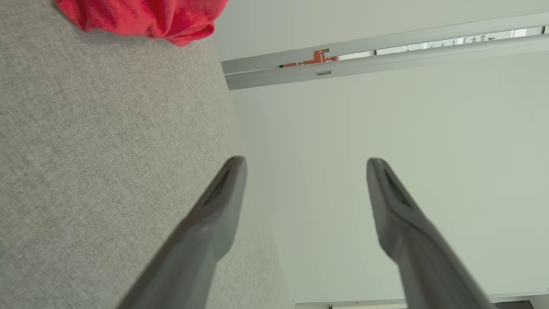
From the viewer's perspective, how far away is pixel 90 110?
0.185 metres

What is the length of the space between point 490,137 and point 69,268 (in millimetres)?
889

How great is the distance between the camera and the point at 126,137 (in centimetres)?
21.0

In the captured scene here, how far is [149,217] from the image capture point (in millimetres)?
224

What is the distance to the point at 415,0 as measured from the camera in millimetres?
608

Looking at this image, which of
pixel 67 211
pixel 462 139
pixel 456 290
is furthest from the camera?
pixel 462 139

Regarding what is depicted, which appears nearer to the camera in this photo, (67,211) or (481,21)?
(67,211)

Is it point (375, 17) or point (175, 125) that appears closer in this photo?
point (175, 125)

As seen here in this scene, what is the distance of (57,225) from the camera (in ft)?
0.525

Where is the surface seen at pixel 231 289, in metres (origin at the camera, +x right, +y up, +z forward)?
(-0.048, -0.150, 0.341)

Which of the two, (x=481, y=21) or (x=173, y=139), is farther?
(x=481, y=21)

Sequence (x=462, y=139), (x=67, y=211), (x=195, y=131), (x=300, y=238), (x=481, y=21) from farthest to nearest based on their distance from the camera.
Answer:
(x=300, y=238)
(x=462, y=139)
(x=481, y=21)
(x=195, y=131)
(x=67, y=211)

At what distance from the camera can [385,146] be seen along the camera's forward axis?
79.8 centimetres

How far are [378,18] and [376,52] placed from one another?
72 millimetres

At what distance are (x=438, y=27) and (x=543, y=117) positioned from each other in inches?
14.42

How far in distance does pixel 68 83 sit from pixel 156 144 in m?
0.078

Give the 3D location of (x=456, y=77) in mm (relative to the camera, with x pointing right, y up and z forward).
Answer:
(430, 182, 676)

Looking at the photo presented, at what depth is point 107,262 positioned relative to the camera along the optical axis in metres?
0.187

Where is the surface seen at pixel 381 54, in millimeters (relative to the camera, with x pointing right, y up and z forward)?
(247, 232, 677)

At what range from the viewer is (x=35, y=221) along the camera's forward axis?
15.1cm

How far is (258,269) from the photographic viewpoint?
44.6 cm

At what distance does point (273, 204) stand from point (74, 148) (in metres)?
0.810

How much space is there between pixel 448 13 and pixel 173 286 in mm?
751
